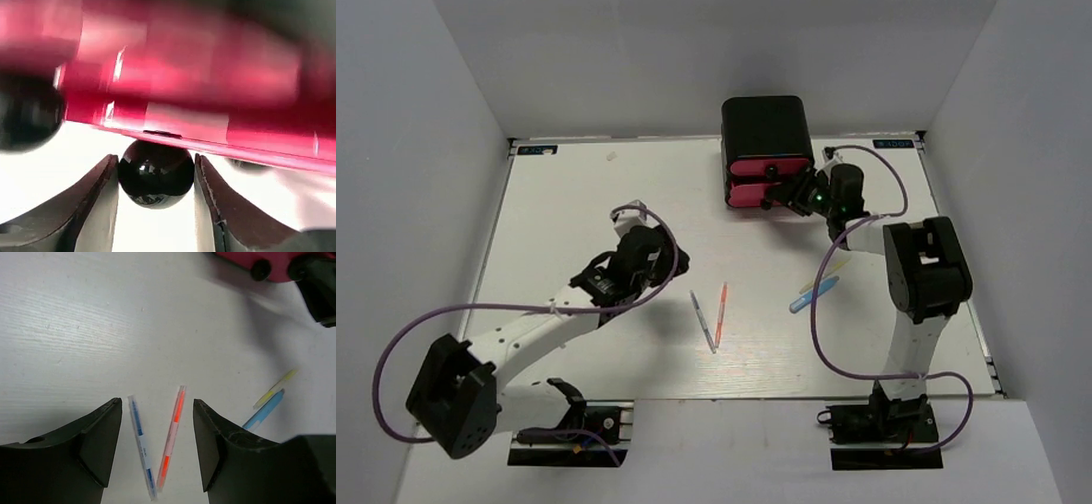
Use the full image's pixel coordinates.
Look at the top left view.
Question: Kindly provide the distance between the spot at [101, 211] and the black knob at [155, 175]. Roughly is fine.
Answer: 32 millimeters

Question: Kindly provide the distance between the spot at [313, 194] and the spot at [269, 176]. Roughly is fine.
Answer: 28 millimeters

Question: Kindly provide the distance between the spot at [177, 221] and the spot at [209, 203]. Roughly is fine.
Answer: 180 millimeters

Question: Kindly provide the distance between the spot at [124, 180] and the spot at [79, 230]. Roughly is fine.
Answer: 57 millimeters

